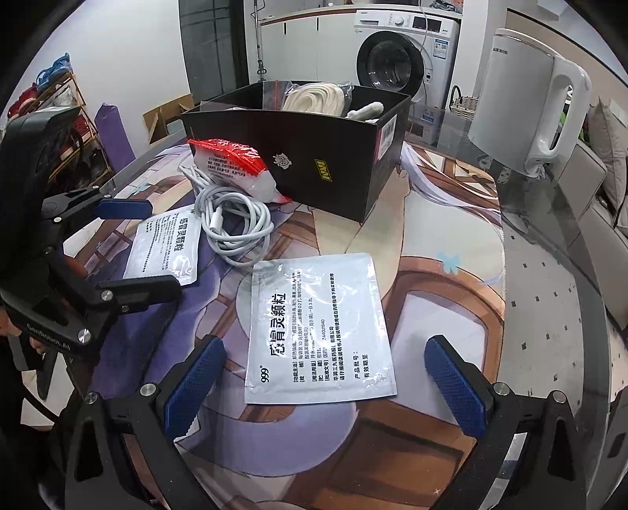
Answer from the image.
### From this photo, how wide is the white printed sachet at x=319, y=344?
A. 7.0 centimeters
B. 3.3 centimeters
C. 14.8 centimeters
A

### What's the range from the camera to the red-and-white plastic packet?
A. 12.8 centimeters
B. 6.1 centimeters
A

### what depth is the white printed sachet at x=319, y=344 at
A. 11.3 centimeters
B. 21.7 centimeters
A

